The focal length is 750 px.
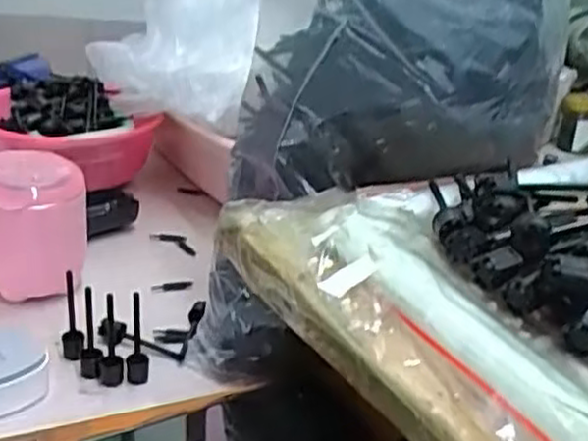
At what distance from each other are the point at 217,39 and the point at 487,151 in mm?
291

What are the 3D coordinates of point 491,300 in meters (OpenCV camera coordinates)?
(0.076, 0.030, 0.289)

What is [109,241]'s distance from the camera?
25.87 inches

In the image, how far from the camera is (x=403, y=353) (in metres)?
0.27

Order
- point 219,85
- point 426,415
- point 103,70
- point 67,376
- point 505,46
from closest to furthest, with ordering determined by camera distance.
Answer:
point 426,415 < point 505,46 < point 67,376 < point 219,85 < point 103,70

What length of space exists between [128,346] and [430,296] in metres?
0.29

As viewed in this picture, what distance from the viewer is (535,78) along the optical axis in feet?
1.44

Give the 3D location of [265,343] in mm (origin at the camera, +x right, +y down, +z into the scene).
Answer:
(-18, 77, 472)

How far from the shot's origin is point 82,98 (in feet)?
2.40

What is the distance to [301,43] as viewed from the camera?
18.31 inches

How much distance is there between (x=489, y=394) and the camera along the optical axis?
23.8 centimetres

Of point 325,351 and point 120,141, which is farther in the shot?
point 120,141

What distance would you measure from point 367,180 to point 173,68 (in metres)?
0.29

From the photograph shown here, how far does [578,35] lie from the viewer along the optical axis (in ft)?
3.27

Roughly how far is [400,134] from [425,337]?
179 millimetres

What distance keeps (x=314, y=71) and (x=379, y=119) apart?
4.7cm

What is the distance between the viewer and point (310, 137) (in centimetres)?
42.9

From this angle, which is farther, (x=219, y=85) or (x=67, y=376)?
(x=219, y=85)

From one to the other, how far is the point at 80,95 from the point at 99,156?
78 millimetres

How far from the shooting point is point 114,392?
0.47 m

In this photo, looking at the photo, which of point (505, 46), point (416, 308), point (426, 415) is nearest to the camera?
point (426, 415)

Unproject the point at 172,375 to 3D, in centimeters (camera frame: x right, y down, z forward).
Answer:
(-8.0, 10.2, 49.2)

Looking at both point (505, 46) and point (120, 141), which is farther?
point (120, 141)
